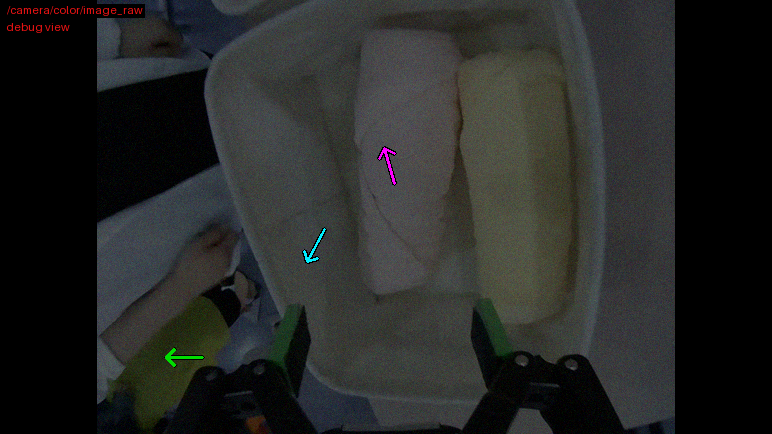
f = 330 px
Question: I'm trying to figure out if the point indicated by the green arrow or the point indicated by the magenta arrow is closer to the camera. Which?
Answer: That's the point indicated by the magenta arrow.

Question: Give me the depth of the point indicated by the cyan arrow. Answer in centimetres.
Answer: Its depth is about 27.1 cm.

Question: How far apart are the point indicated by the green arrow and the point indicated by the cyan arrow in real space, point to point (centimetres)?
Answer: I get 135.4 cm.

